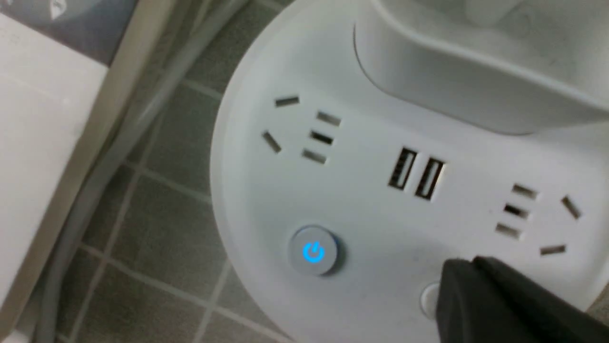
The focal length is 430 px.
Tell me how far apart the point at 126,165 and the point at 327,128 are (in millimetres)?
87

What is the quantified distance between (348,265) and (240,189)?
44 millimetres

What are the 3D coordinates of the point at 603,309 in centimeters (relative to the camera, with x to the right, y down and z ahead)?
(11.4, 5.1, 16.5)

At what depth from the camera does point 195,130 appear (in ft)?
0.567

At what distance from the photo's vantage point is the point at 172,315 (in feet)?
0.581

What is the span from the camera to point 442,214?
0.458 ft

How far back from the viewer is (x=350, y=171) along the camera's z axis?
0.141m

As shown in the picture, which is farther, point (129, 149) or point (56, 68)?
point (129, 149)

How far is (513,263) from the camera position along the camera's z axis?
0.456 ft

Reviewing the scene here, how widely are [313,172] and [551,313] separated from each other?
7.7 cm

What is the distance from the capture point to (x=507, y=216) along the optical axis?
13.8 cm

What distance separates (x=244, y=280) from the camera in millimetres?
148

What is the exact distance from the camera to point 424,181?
140 millimetres

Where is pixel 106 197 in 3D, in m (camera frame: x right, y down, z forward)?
(-0.081, 0.009, 0.177)

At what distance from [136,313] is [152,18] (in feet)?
0.380

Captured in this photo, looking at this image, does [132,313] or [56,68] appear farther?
[132,313]

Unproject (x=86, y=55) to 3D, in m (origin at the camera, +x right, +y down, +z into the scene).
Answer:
(-0.070, -0.038, 0.138)

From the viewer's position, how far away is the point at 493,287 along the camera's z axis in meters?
0.102

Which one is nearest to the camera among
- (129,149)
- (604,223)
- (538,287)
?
(538,287)

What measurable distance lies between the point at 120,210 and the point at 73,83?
58 mm

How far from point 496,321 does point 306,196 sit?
7.1 centimetres

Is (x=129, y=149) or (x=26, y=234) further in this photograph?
(x=129, y=149)

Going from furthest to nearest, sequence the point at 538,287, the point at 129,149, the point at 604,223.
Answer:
the point at 129,149 → the point at 604,223 → the point at 538,287
